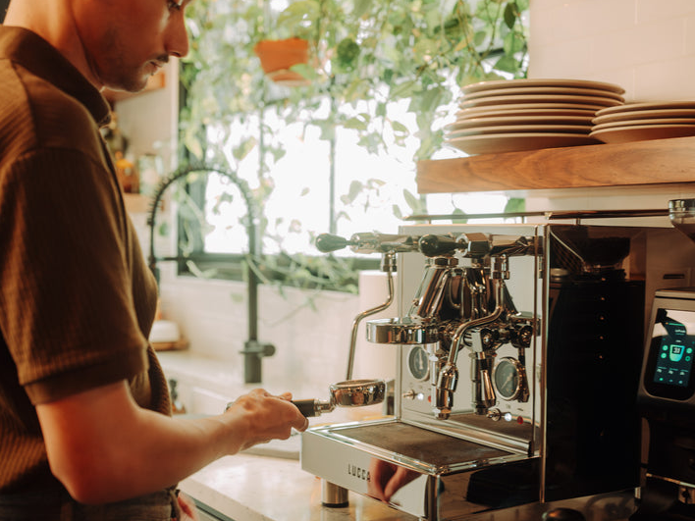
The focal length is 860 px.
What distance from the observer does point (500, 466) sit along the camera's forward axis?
3.96 feet

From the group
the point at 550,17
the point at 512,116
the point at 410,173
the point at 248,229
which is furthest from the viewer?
the point at 248,229

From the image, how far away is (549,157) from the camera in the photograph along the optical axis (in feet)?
4.58

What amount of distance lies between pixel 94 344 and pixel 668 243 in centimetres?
98

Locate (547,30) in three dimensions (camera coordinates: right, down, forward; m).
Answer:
(0.43, -0.49, 1.85)

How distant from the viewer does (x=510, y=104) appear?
1.48 m

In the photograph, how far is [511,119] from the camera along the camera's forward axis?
4.80 ft

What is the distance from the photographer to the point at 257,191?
302 cm

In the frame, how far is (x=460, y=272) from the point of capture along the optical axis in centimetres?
128

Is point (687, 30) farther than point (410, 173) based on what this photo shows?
No

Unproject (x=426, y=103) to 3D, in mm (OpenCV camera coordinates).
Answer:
(190, -376, 2069)

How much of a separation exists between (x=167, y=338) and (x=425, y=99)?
6.17 ft

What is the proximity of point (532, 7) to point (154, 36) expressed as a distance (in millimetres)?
1159

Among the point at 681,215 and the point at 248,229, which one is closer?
the point at 681,215

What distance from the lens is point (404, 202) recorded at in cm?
242

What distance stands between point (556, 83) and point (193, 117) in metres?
2.10

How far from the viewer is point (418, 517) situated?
1214mm

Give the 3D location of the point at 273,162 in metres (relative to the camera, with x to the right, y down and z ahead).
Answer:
(-0.25, -0.33, 2.97)

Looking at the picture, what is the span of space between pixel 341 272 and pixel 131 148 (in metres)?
1.70

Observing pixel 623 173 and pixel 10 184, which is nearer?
pixel 10 184

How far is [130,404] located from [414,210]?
1.54 m

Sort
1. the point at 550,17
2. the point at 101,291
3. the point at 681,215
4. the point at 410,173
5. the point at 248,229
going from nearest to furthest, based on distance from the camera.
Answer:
the point at 101,291
the point at 681,215
the point at 550,17
the point at 410,173
the point at 248,229

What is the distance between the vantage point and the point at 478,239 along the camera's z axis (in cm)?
125
